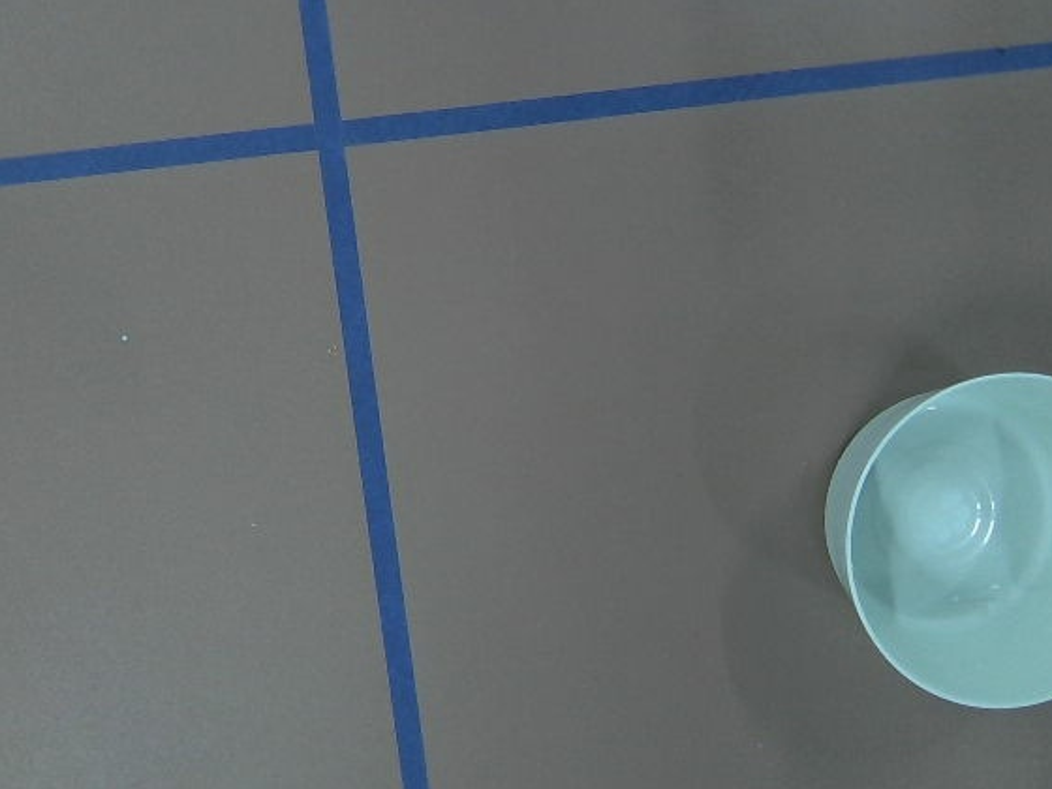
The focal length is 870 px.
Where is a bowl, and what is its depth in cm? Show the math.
Location: (977, 540)
Edge pixels: (966, 382), (966, 705)
Apparent size = 705 - 382 = 323 px
Real size ≈ 11.9 cm
Distance from the camera = focal length * real size / apparent size = 870 * 11.9 / 323 = 32.1 cm
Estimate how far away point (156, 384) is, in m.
0.332
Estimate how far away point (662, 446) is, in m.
0.343
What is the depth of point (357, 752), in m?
0.342
